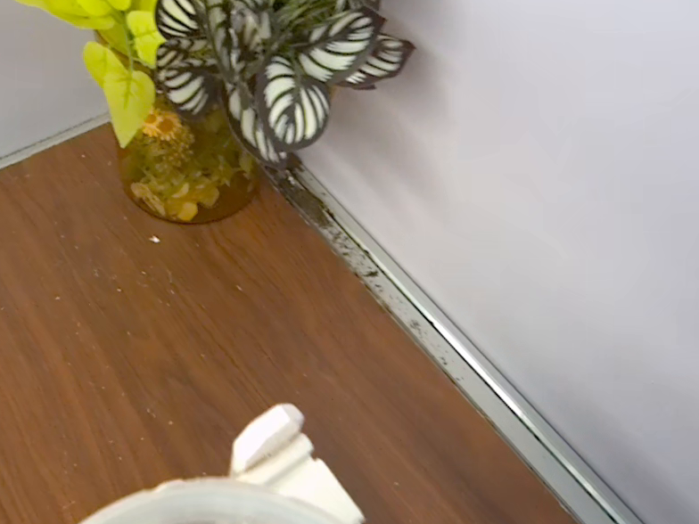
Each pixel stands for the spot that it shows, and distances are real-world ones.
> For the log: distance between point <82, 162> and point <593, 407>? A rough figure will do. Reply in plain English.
About 511 mm apart.
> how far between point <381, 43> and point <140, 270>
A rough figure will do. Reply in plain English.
Somewhere around 273 mm.
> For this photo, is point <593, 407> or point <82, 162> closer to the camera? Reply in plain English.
Point <593, 407>, it seems.
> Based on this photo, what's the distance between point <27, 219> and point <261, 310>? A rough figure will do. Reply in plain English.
Around 248 mm.
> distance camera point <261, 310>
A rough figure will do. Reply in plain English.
Roughly 547 mm.
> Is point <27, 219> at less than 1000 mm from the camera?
Yes
